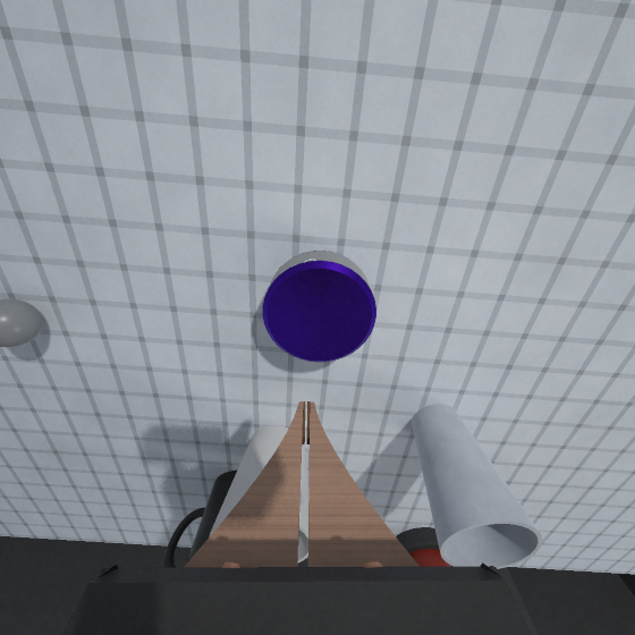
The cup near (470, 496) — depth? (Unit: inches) 8.1 in from the camera.
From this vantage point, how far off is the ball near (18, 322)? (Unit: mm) Its depth is about 224 mm.
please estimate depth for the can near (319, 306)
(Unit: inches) Maybe 8.1 in.
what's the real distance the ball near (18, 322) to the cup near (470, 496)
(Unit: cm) 36.7 cm
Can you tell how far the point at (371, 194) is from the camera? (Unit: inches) Estimated at 7.9 in.
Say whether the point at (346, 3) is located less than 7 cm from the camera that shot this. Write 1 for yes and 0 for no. 0
